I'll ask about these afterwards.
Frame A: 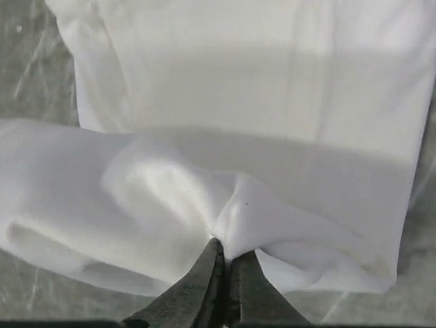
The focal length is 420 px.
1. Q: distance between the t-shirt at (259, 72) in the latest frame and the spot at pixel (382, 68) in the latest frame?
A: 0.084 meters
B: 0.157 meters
A
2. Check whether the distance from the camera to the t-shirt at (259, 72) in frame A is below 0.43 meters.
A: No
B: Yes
B
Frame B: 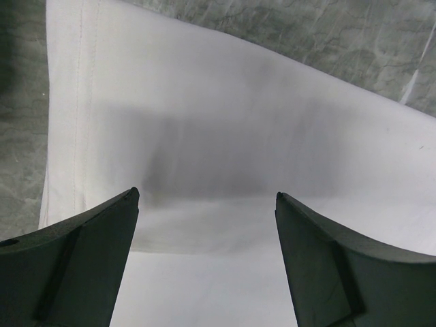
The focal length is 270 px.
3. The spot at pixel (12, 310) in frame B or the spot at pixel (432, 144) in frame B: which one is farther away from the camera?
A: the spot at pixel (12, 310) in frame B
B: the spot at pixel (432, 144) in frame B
B
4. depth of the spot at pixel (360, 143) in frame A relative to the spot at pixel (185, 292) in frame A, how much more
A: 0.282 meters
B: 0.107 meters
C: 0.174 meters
C
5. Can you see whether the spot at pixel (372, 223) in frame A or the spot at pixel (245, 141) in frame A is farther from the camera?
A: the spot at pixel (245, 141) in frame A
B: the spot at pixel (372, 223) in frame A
A
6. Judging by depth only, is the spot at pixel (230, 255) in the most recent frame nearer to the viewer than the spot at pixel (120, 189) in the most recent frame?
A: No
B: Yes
A
